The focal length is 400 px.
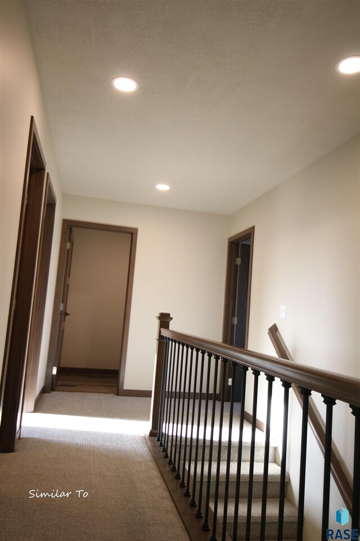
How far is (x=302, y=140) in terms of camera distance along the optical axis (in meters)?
3.00

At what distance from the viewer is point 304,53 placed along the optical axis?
2055 millimetres

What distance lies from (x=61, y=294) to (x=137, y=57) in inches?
129

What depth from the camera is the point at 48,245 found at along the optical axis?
13.3 feet

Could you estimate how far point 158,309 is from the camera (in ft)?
16.8

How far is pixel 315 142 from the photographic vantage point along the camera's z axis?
3025 millimetres

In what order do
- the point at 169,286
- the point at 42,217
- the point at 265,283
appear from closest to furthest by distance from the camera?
the point at 42,217 → the point at 265,283 → the point at 169,286

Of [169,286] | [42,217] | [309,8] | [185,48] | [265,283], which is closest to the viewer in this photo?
[309,8]

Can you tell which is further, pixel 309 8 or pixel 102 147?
pixel 102 147

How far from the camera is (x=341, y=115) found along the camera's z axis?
8.54 feet

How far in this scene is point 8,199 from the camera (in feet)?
6.18

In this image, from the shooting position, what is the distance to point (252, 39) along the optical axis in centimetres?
198

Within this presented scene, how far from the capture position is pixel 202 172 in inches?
152

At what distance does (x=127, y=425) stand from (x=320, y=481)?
5.33 feet

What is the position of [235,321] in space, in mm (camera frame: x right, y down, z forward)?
(715, 651, 5172)

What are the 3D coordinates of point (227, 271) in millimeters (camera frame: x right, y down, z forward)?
(623, 11, 5305)

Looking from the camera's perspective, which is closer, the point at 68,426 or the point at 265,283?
the point at 68,426

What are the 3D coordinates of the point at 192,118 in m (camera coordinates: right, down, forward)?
(0.08, -1.06, 2.83)

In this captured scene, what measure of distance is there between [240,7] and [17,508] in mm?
2541

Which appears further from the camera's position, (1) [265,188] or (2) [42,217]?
(1) [265,188]

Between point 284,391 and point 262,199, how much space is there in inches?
132

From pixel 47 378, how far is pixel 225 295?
2.39 meters

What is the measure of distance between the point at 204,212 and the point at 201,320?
141 centimetres
